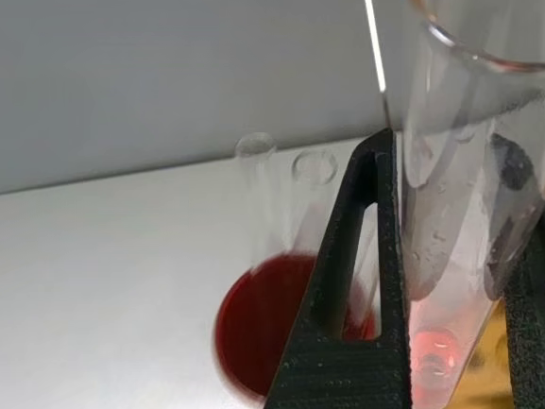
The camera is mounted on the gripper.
Query: camera to the spot at pixel x=127, y=352 distance pls
Result: 44.5 centimeters
Query: What's the camera depth reading for the spot at pixel x=366, y=128?
Result: 47.7 centimeters
Query: Compute the depth of the spot at pixel x=336, y=278 in camera coordinates.
Result: 9.5 centimeters
Query: depth from camera for the spot at pixel x=293, y=398
Result: 7.7 centimeters
Query: Depth-wise, the spot at pixel x=251, y=296 or the spot at pixel x=131, y=338: which comes first?
Result: The spot at pixel x=251, y=296
Query: Work out how far the spot at pixel x=338, y=385 is from the camera's viewpoint.
Result: 7.7 centimeters
